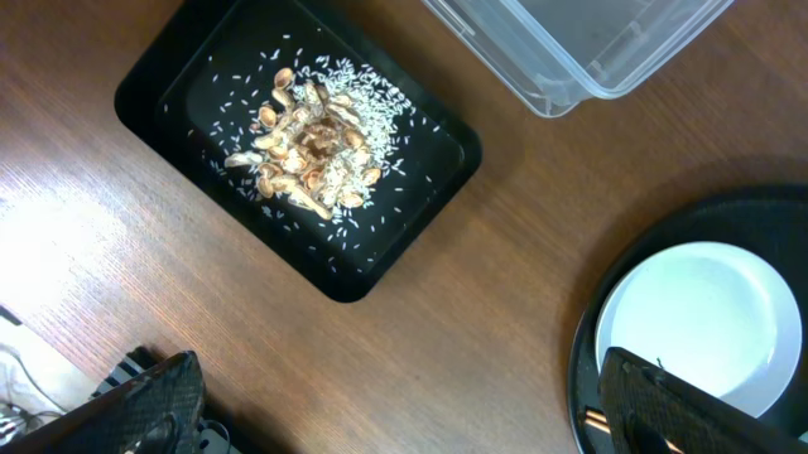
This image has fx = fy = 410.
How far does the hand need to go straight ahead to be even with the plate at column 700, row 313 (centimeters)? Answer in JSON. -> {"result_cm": 23.7}
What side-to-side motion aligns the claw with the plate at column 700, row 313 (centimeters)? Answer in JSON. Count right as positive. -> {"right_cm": 27.7}
